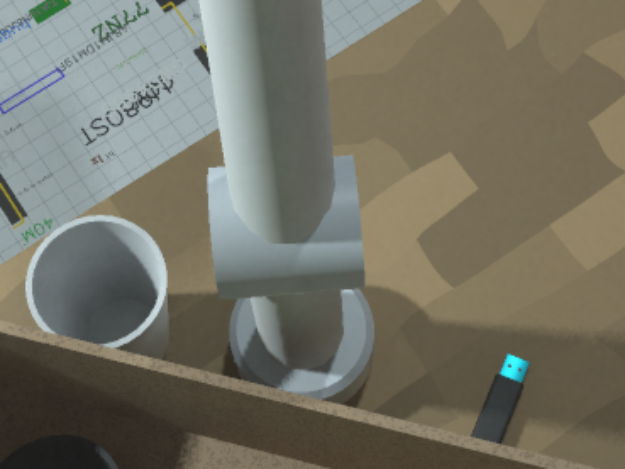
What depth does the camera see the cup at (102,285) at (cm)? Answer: 82.7
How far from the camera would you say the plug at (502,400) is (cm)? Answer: 81.7
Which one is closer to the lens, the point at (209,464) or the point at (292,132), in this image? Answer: point at (292,132)
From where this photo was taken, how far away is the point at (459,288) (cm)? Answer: 84.6
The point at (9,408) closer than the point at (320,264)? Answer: no
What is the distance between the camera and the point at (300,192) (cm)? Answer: 61.7
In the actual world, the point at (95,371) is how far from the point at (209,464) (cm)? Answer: 10.0
